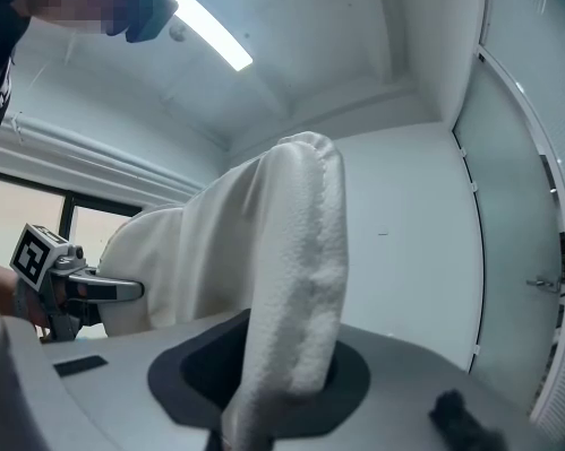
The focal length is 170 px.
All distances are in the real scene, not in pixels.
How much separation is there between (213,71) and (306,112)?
1.46 meters

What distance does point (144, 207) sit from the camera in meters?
1.90

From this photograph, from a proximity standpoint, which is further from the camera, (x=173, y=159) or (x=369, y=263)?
(x=173, y=159)

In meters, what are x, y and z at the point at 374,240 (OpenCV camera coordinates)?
(0.898, 0.141, 1.595)

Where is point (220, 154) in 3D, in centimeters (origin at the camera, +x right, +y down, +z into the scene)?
(-115.3, -136.1, 295.0)

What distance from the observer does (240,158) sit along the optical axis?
286.6 centimetres

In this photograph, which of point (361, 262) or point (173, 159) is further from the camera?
point (173, 159)

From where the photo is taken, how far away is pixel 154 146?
1862 mm

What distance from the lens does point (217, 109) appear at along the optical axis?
234.4cm

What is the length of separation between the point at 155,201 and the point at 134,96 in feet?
5.18

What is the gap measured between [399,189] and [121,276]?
1.98m

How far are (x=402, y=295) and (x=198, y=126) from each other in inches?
143.29

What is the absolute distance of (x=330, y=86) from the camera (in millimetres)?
2160

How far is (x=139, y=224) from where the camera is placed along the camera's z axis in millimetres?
174

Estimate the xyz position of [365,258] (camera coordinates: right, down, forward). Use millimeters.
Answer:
(814, 318, 1607)

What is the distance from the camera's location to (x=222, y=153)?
117.82 inches

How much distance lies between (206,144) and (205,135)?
166 mm

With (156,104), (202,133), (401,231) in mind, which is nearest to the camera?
(401,231)

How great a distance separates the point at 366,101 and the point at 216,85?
209.9 cm

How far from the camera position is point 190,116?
7.670ft

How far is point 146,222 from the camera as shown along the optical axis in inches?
7.01

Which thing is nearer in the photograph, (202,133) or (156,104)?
(156,104)

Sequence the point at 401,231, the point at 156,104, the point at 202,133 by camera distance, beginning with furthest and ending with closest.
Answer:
the point at 202,133
the point at 156,104
the point at 401,231
